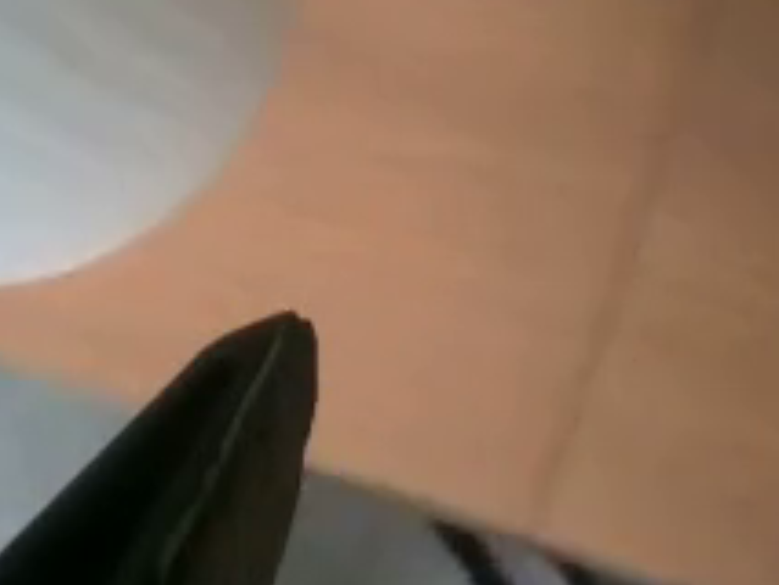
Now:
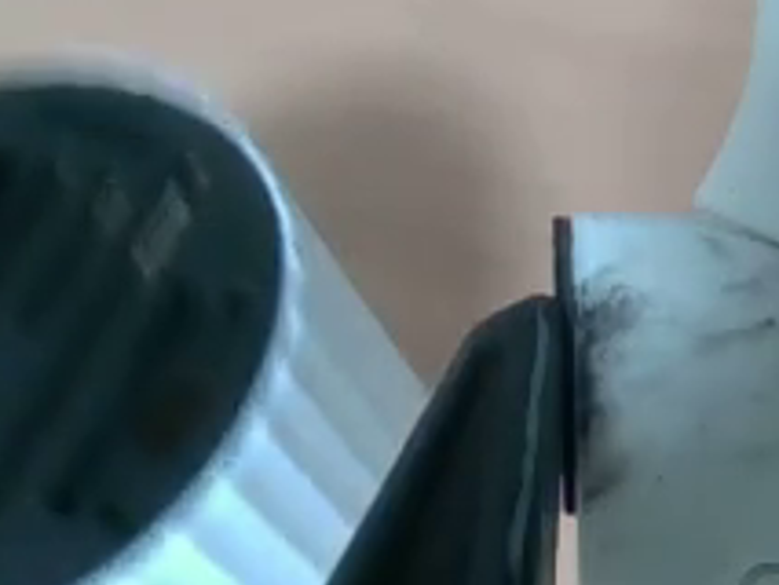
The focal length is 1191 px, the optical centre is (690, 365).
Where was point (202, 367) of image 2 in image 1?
out of view
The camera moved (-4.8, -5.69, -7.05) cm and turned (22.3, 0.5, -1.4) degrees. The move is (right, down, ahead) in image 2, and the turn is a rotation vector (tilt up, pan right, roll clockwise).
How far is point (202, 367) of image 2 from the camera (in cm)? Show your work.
In image 1: out of view, so can't triangulate
Estimated depth ≈ 26.2 cm
